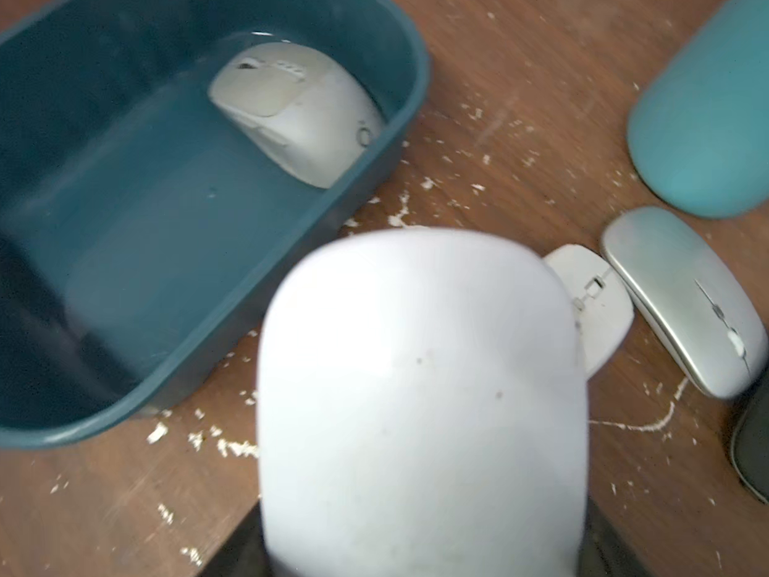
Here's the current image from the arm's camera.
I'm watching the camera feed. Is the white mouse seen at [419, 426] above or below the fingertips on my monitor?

Above.

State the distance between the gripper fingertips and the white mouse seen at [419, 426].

4.0 cm.

